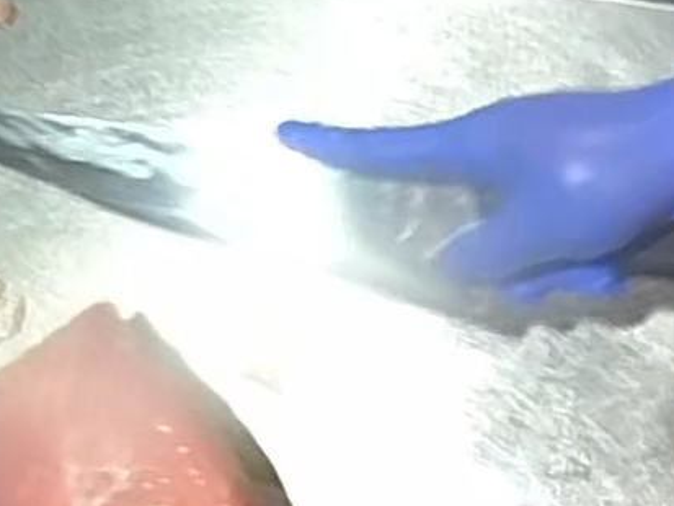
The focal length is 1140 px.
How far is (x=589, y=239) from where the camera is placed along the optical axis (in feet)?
1.344

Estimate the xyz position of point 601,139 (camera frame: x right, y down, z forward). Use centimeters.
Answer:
(9.6, -4.1, 40.8)

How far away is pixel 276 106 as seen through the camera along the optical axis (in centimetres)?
57.0

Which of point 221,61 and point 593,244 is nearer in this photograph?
point 593,244

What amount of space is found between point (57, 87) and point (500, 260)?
0.266 m

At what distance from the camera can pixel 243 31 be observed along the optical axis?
1.908ft

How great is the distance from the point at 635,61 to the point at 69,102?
279 mm

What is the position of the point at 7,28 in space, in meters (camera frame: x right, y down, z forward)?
(-0.165, -0.113, 0.593)

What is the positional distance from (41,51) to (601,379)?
31.9cm

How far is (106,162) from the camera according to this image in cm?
46.8

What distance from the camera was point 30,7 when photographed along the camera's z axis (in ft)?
1.959

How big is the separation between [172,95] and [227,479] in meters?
0.200

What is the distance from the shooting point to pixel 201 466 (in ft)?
1.557

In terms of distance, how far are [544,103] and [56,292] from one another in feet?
0.860

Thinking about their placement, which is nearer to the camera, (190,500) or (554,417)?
(190,500)

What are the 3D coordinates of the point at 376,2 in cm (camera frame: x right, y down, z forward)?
(2.0, -12.6, 57.5)

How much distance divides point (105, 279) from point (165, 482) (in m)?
0.136

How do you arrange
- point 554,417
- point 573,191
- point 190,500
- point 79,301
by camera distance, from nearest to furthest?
point 573,191 < point 190,500 < point 554,417 < point 79,301

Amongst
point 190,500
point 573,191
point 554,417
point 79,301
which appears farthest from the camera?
point 79,301

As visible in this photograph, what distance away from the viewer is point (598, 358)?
1.700ft

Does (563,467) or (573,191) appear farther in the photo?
(563,467)

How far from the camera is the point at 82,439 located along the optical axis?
48.0 cm

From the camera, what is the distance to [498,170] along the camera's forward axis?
1.362 feet
